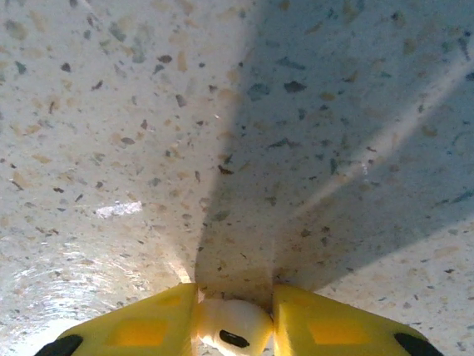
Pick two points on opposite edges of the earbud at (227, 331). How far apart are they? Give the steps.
True size ≈ 1.5 cm
Opposite edges: (216, 347), (249, 302)
Apparent size = √((249 - 216)² + (347 - 302)²) = 56 px
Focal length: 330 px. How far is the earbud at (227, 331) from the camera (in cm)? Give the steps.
Depth = focal length × true size / apparent size = 330 × 1.5 / 56 = 8.8 cm
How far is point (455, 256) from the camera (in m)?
0.079
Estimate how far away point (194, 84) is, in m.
0.060
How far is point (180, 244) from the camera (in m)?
0.083
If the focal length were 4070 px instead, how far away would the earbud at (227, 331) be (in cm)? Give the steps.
Depth = focal length × true size / apparent size = 4070 × 1.5 / 56 = 109.0 cm
